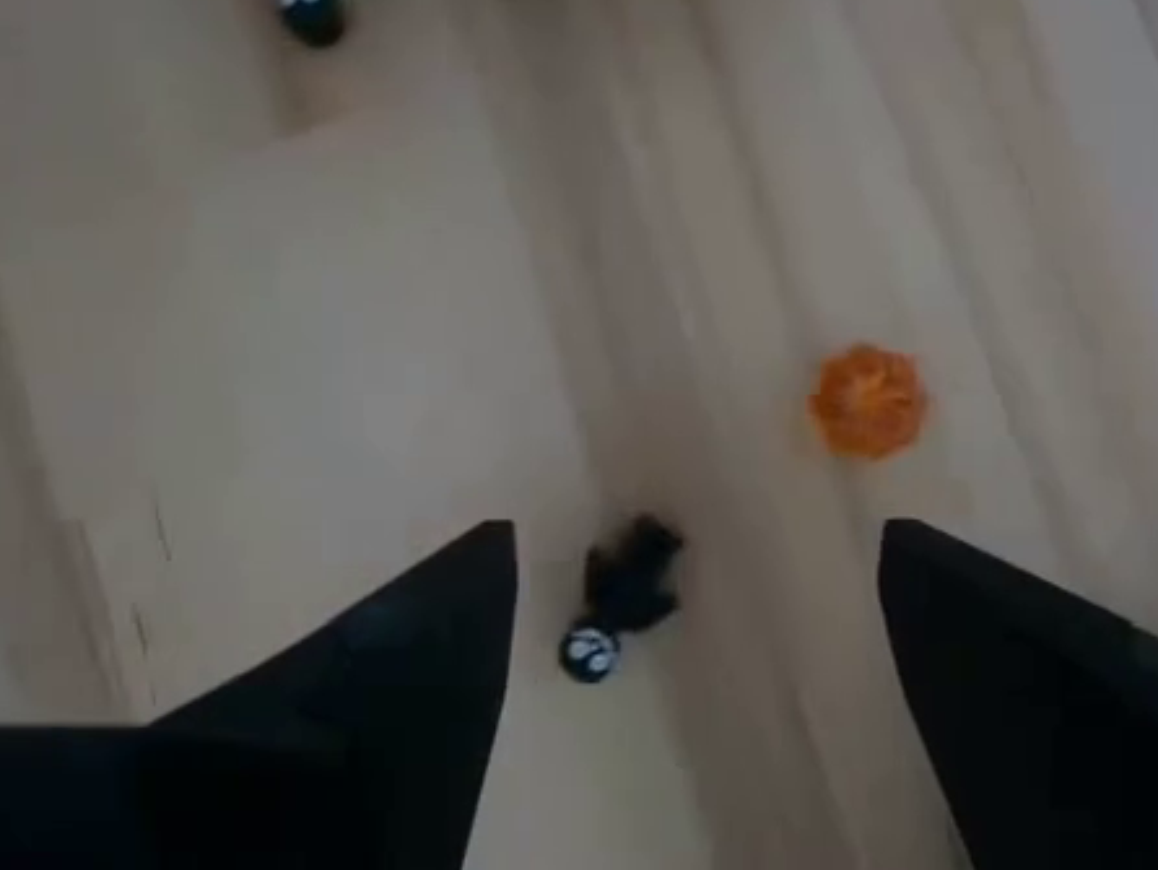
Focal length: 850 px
**Question:** Which way does the black trinket at (619, 606) slide in the picture if it's pulled away from the orange trinket at (868, 403), left or right?
**Answer:** left

**Question:** In image coordinates where y increases downward, which object has the bigger y value: the orange trinket at (868, 403) or the black trinket at (619, 606)?
**Answer:** the black trinket

**Question:** Is it wrong to say that the orange trinket at (868, 403) sits left of the black trinket at (619, 606) from the camera's point of view?
**Answer:** yes

